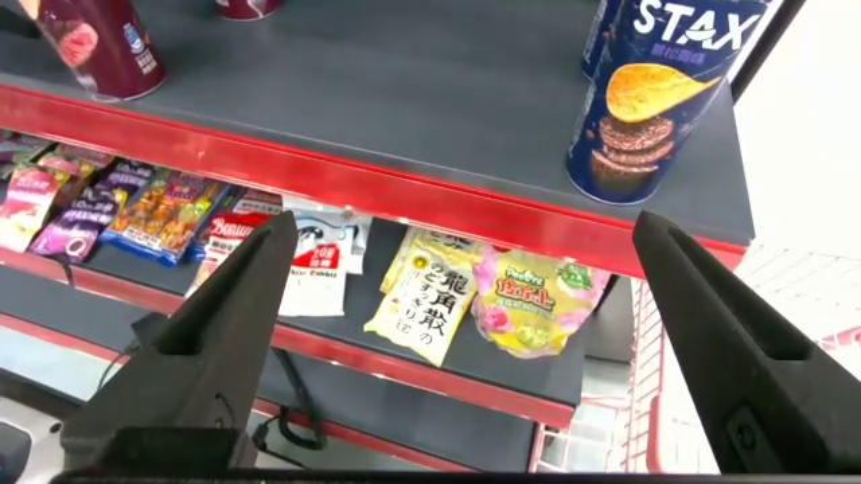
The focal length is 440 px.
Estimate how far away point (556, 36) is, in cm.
43.0
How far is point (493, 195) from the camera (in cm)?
30.9
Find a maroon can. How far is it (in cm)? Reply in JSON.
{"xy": [94, 31], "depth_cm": 31.2}
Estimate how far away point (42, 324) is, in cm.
114.3
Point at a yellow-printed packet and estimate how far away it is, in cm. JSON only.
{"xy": [417, 317], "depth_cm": 68.5}
